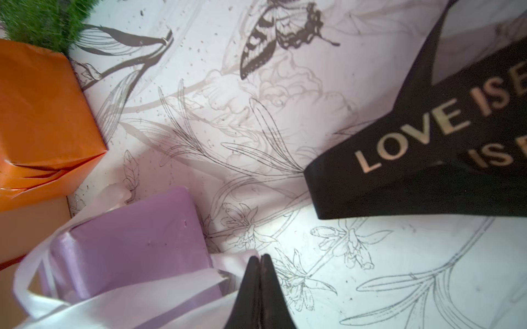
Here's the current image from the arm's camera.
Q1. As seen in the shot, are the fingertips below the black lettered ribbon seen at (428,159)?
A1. yes

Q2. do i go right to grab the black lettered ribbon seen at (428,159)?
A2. yes

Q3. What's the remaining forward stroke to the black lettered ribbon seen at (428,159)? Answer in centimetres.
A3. around 0.6 centimetres

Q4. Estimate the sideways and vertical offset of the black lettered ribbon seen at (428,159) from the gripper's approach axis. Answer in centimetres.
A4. 6.9 centimetres to the right, 5.5 centimetres up

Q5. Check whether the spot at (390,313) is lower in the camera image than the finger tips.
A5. yes

